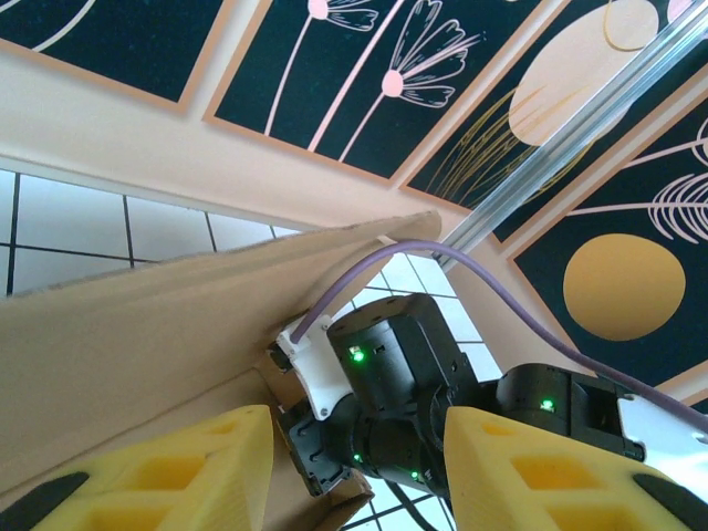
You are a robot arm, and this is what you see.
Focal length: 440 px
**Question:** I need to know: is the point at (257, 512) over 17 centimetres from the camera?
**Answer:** no

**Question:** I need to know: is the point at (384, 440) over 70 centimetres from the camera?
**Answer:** no

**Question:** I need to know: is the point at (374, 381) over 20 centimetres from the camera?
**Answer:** yes

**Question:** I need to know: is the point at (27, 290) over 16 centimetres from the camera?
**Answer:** yes

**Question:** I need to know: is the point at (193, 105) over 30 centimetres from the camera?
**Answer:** yes

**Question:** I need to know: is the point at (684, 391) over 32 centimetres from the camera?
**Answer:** yes

